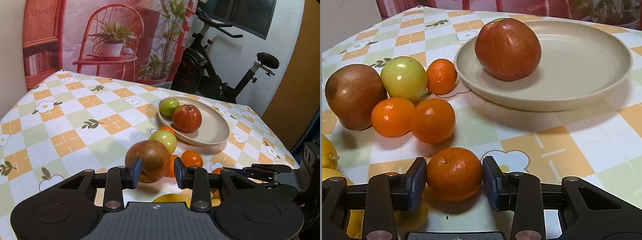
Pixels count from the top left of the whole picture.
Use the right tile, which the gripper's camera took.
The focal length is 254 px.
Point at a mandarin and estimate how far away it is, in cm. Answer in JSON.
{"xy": [454, 174], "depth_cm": 13.0}
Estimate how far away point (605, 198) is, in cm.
7.0
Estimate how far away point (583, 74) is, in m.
0.240
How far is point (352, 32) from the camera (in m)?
1.203
